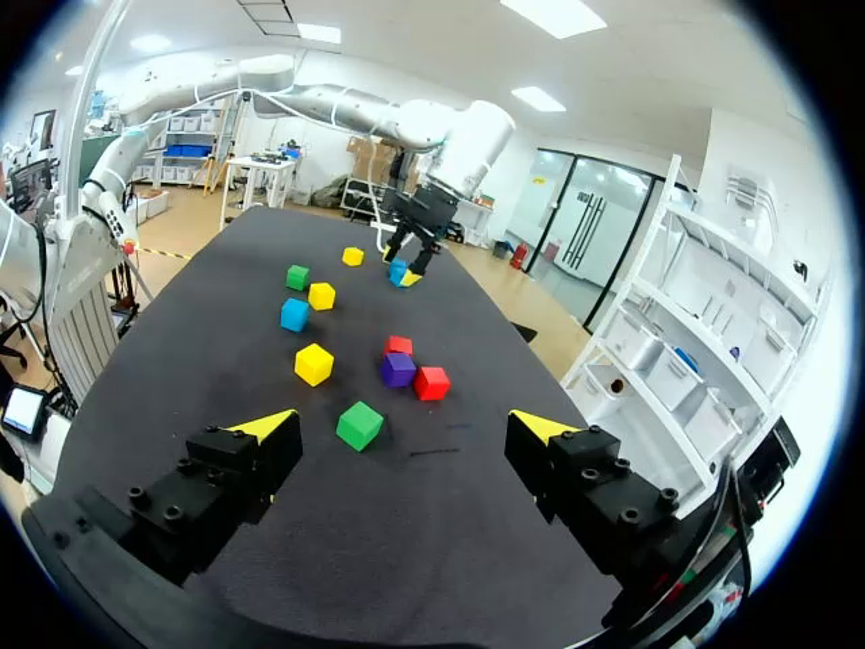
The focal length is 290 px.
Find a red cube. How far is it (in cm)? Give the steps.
Pixel: (430, 379)
Endpoints: (414, 384), (450, 384)
Span in pixels = 450 - 414 = 36 px
Physical span: about 4.4 cm
Depth = focal length * physical span / span in pixels = 290 * 4.4 / 36 = 35.4 cm
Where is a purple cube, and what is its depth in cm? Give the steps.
Pixel: (398, 368)
Endpoints: (381, 370), (415, 370)
Span in pixels = 415 - 381 = 34 px
Physical span: about 4.1 cm
Depth = focal length * physical span / span in pixels = 290 * 4.1 / 34 = 35.0 cm
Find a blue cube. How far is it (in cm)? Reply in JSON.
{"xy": [295, 310], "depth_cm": 35.0}
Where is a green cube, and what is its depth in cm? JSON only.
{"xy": [358, 426], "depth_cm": 23.7}
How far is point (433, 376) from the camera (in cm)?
33.5
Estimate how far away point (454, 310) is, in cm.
58.6
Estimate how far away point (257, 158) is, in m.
2.033
